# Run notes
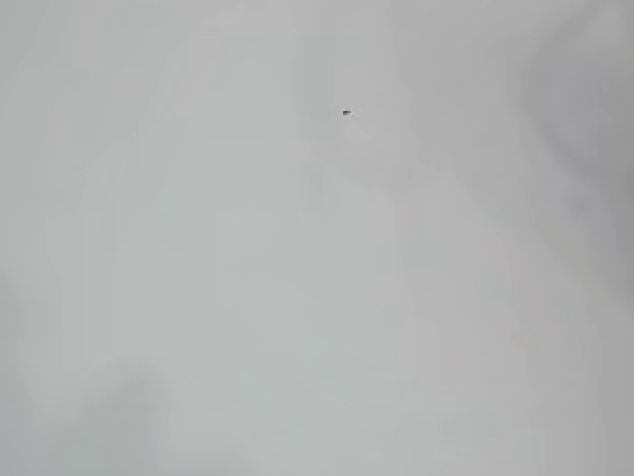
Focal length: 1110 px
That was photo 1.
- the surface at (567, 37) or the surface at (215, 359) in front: surface at (215, 359)
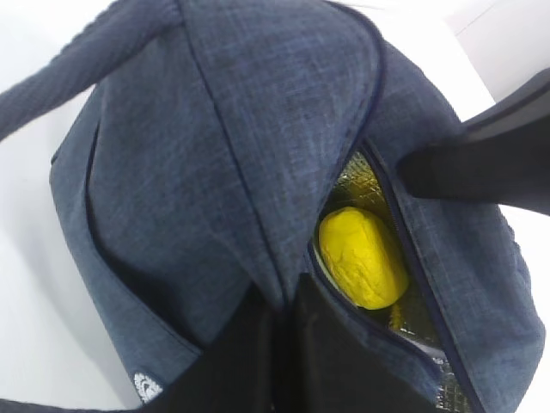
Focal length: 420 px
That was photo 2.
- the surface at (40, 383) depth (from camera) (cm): 20.3
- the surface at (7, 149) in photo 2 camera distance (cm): 23.8
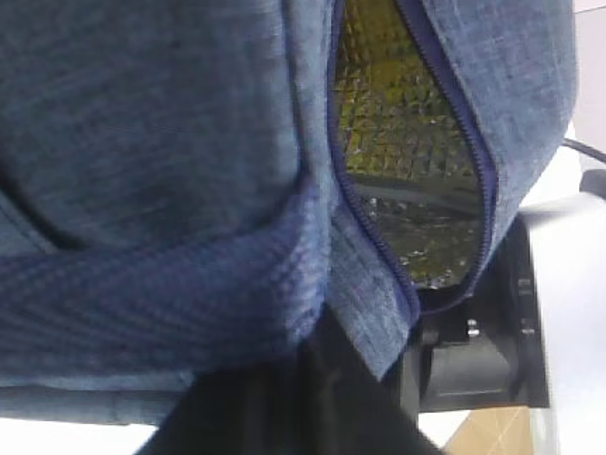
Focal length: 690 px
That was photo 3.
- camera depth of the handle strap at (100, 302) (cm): 9.0
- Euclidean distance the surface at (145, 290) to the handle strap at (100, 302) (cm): 0.6
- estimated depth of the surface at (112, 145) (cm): 9.6
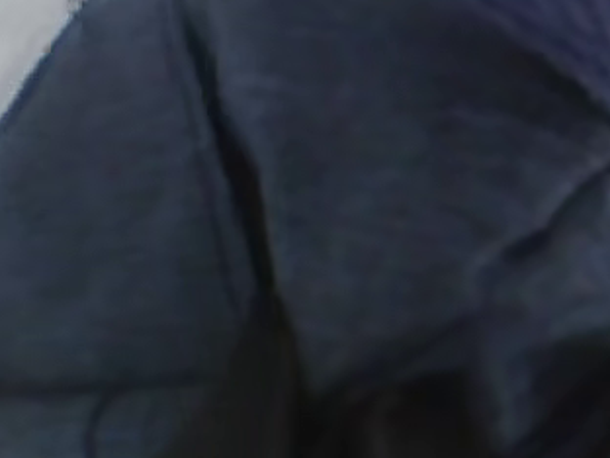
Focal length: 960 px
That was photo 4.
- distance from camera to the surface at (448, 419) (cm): 9.2
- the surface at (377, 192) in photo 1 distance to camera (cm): 51.2
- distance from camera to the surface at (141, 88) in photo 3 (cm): 9.0
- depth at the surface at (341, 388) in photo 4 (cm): 9.4
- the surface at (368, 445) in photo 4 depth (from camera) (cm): 8.7
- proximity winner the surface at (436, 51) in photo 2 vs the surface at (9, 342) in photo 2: surface at (9, 342) in photo 2
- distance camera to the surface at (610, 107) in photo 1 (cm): 55.6
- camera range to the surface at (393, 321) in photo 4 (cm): 9.0
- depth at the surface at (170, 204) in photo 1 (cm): 50.2
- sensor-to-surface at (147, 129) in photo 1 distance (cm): 53.2
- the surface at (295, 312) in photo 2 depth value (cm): 9.3
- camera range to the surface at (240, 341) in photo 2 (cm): 8.2
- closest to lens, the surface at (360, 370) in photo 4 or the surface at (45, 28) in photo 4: surface at (360, 370) in photo 4
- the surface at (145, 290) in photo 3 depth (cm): 9.1
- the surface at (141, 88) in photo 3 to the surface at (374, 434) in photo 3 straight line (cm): 5.1
